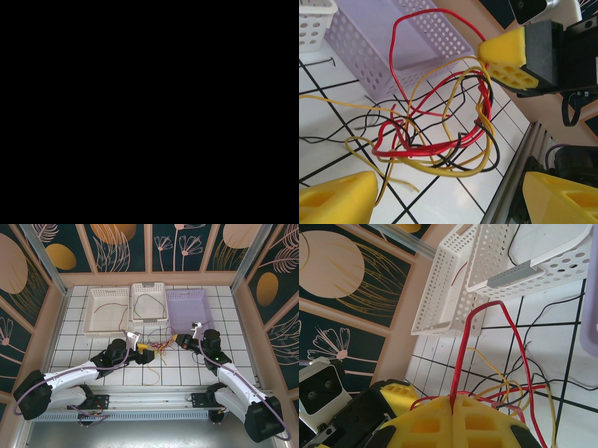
For this image, is the camera closer to point x=375, y=375 or not, when compared with point x=469, y=239? Return a boolean.

False

From point x=416, y=323, how far is point x=400, y=307 (mm)?

267 millimeters.

How far does the camera sit from point x=563, y=238 (mm)?

291 millimeters.

Estimate how far from the lens point x=493, y=239 is. (Unit: mm)

383 millimeters.

Measure the straight-line distance from point x=469, y=239 to point x=493, y=239. (Unit: mm)

202 millimeters.

